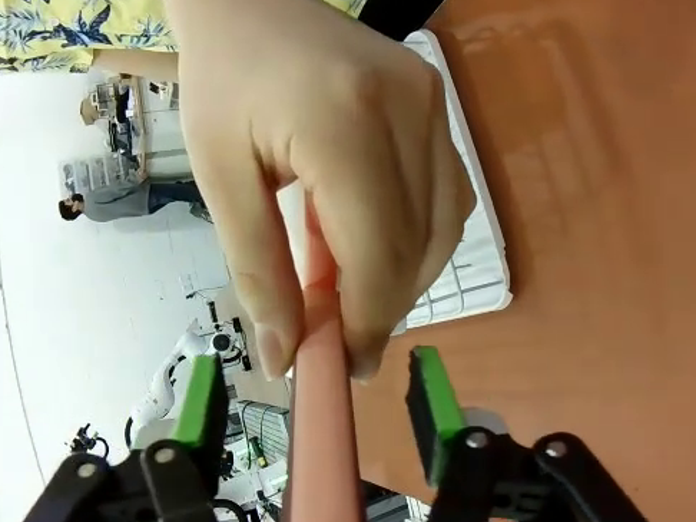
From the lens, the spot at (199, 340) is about 193.8 cm away.
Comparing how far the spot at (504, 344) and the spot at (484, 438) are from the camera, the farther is the spot at (504, 344).
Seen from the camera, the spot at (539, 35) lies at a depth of 40.4 cm.
